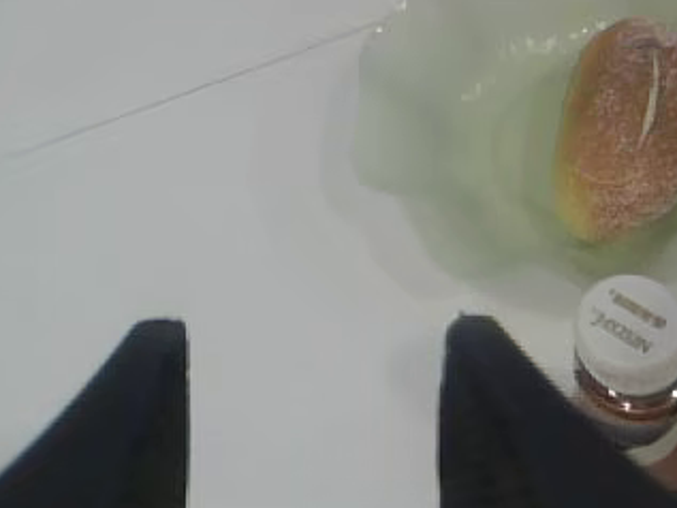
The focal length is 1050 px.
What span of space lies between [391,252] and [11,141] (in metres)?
0.272

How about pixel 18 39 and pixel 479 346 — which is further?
pixel 18 39

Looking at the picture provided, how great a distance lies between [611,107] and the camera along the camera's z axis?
46.2cm

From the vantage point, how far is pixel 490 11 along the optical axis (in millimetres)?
552

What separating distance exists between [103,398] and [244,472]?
418 mm

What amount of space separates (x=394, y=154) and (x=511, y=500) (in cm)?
42.6

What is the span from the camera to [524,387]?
0.338 feet

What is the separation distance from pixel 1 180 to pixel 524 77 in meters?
0.324

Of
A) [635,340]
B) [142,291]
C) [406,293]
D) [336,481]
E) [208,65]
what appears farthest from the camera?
[208,65]

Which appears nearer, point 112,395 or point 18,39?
point 112,395

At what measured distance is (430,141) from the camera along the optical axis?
537 millimetres

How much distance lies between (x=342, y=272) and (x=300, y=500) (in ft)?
0.373

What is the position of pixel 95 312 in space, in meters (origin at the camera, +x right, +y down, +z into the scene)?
(-0.132, 0.032, 0.575)

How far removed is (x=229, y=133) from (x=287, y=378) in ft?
0.524

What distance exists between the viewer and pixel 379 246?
1.780ft

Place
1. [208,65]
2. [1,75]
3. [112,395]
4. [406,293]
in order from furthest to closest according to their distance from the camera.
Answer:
1. [1,75]
2. [208,65]
3. [406,293]
4. [112,395]

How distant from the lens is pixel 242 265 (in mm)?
561

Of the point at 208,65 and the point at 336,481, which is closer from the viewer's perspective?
the point at 336,481

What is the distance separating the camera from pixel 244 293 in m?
0.552

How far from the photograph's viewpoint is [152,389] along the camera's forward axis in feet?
0.330

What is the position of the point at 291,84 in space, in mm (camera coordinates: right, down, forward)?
(-28, -100, 611)

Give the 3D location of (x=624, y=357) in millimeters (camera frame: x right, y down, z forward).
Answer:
(80, 28, 307)

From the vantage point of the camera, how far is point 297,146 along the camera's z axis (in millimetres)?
587
